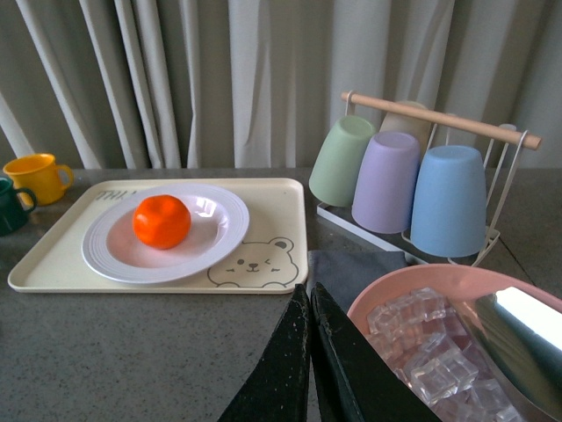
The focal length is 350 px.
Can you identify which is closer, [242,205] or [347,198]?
[347,198]

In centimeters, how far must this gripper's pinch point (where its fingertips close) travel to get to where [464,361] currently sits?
23.3

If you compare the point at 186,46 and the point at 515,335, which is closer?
the point at 515,335

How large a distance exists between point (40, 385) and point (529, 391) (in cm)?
41.4

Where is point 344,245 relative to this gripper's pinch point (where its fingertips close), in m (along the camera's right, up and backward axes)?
(0.080, -0.020, -0.387)

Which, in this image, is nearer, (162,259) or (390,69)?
(162,259)

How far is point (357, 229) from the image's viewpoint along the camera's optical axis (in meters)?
0.501

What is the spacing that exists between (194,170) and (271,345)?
655 mm

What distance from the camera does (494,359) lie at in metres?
0.278

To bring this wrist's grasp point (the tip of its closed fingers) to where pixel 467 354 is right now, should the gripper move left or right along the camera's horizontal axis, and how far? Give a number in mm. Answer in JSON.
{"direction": "right", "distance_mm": 143}

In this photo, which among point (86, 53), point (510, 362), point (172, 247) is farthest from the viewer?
point (86, 53)

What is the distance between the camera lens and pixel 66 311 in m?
0.396

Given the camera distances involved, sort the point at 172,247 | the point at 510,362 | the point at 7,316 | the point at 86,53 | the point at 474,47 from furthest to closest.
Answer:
the point at 86,53, the point at 474,47, the point at 172,247, the point at 7,316, the point at 510,362

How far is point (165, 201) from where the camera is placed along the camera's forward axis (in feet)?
1.546

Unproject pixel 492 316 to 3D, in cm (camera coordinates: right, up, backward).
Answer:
(18.0, -8.7, -29.6)

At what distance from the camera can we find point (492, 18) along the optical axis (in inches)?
20.58

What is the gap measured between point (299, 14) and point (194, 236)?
0.381 metres

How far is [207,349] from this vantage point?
0.350 meters

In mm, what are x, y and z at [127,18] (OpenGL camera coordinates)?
(-238, 304, -537)

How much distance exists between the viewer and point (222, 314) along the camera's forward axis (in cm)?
38.9

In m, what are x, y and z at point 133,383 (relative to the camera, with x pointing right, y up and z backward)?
(-0.137, -0.156, -0.322)

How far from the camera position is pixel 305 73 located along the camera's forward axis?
0.605 metres

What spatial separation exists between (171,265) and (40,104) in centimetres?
47.4

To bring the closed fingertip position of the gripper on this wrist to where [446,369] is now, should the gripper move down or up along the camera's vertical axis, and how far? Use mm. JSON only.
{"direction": "down", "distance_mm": 96}

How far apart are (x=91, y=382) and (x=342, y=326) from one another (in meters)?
0.337

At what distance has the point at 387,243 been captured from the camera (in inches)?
18.46

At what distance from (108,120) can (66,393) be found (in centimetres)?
51.7
